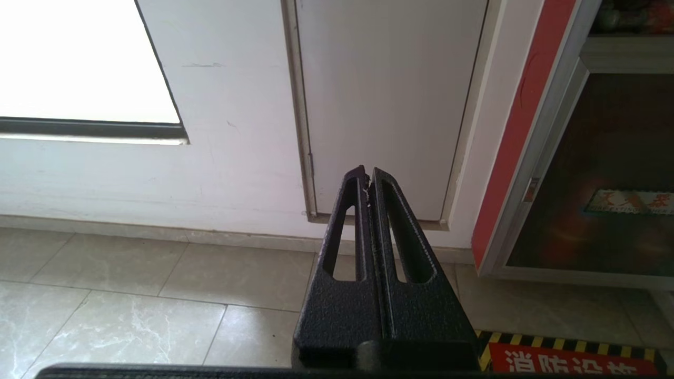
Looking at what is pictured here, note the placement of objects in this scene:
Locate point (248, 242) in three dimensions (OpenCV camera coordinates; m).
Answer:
(-0.406, 0.230, 1.548)

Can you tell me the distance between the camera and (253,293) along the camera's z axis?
138.8 cm

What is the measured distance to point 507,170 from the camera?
3.280 feet

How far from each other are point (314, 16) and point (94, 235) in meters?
1.52

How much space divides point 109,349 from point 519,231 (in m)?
1.49

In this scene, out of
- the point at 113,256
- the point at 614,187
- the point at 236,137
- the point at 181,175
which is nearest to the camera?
the point at 614,187

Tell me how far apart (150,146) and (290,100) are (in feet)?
1.99

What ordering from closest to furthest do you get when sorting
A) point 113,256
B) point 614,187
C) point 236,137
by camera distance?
1. point 614,187
2. point 236,137
3. point 113,256

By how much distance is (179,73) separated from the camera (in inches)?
42.55

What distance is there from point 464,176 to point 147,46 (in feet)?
3.74

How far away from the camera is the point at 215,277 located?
4.781 feet

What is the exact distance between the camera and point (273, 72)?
103.8 cm

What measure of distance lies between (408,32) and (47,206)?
1.80 meters

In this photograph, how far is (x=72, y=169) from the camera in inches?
56.31

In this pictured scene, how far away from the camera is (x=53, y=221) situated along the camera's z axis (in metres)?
1.67

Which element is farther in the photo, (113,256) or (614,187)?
(113,256)

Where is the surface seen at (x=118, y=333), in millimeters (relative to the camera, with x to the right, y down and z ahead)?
(-839, 542, 1286)

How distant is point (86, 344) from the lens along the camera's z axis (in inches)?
49.49

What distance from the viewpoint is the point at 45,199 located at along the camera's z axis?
1590mm

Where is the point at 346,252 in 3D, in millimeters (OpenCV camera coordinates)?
(36, 269, 1506)

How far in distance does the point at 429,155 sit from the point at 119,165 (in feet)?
3.99

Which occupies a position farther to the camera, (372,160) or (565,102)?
(372,160)

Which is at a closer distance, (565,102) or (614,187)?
(565,102)
